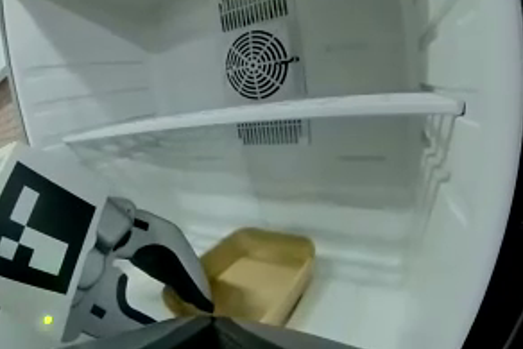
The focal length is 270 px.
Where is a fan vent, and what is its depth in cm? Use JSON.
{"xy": [260, 61], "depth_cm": 30.4}
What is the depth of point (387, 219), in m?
0.29
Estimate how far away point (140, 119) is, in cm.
38.7
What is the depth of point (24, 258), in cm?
11.3
